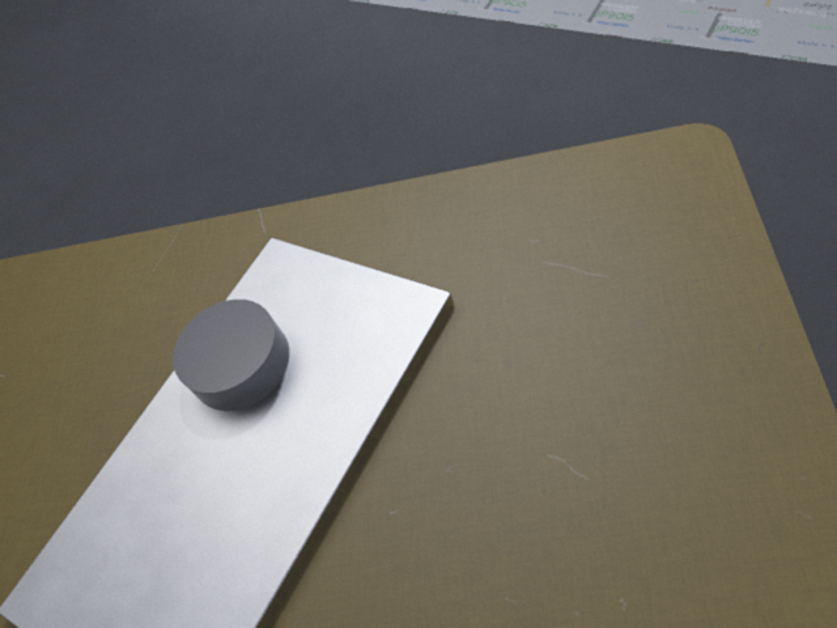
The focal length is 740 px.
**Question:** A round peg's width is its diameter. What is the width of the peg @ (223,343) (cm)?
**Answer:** 5

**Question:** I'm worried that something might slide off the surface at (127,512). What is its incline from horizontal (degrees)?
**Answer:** 0

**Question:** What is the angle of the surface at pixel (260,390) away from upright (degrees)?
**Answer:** 1

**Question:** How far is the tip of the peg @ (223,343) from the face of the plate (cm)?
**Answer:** 2

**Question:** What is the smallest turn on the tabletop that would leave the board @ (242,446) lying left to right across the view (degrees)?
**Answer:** 61

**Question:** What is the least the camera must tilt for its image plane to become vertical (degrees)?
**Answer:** 53

